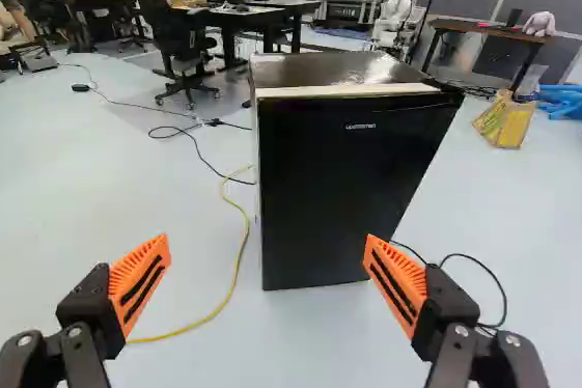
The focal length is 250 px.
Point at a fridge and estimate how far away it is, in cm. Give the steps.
Position in the image: (339, 187)
Endpoints: (256, 173), (429, 163)
Span in the image = √((429 − 256)² + (173 − 163)²) = 173 px
True span ≈ 46.6 cm
Depth = focal length × true span ÷ span in the image = 250 × 46.6 ÷ 173 = 67.3 cm
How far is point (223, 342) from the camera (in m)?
0.863
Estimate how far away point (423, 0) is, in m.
2.734
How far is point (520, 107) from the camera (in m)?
1.788
